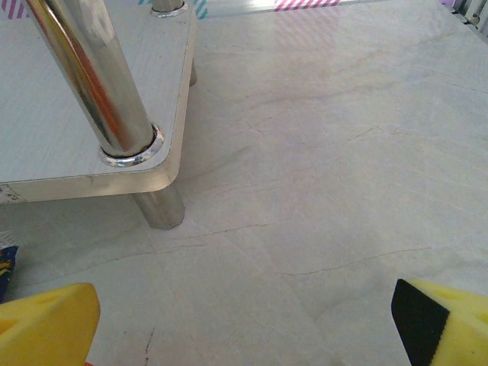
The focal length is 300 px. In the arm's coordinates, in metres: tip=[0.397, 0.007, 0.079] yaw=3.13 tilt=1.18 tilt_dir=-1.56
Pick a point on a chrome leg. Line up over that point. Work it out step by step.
Chrome leg: at (162, 206)
Going straight down, the gripper lands at: (254, 348)
Offset right in the image ≈ -0.050 m
Offset up in the image ≈ 0.068 m
Image right, in the arm's axes = (cos(yaw), sin(yaw)) = (cos(3.13), sin(3.13)) = (-1.000, 0.012)
Image up, in the arm's axes = (-sin(yaw), cos(yaw)) = (-0.012, -1.000)
Move = offset right × image right + offset up × image up = -0.050 × (-1.000, 0.012) + 0.068 × (-0.012, -1.000) = (0.049, -0.069) m
New position = tip + move = (0.397, 0.007) + (0.049, -0.069) = (0.446, -0.062) m
Distance to move = √(0.049² + (-0.069)²) = 0.085 m
Lined up before moving (within 0.02 m)? 0.085 ≥ 0.02, so no
